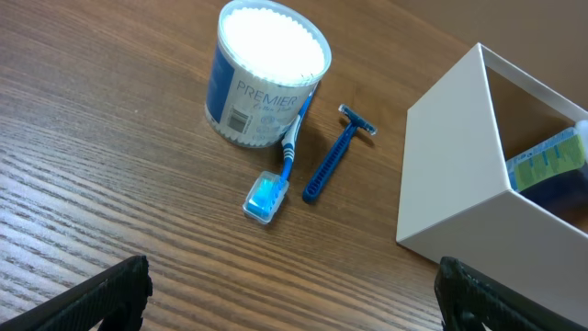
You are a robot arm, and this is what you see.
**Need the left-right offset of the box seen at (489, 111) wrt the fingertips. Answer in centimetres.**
Right: 14.4 centimeters

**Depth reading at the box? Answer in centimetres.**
Roughly 21.9 centimeters

